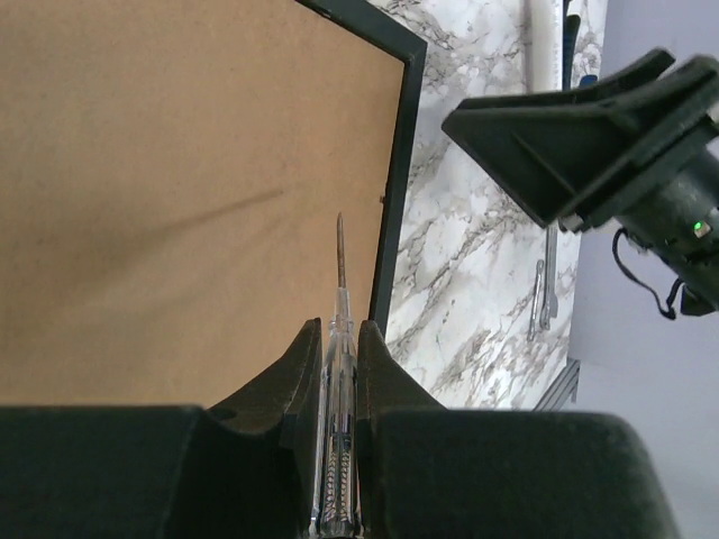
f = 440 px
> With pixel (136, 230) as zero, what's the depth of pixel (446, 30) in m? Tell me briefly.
Just about 0.137 m.
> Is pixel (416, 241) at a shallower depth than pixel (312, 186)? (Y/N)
N
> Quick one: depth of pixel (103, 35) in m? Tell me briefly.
0.142 m from the camera.
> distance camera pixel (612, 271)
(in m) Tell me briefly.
That's 0.669 m.
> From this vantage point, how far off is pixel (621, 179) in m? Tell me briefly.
Its depth is about 0.225 m.
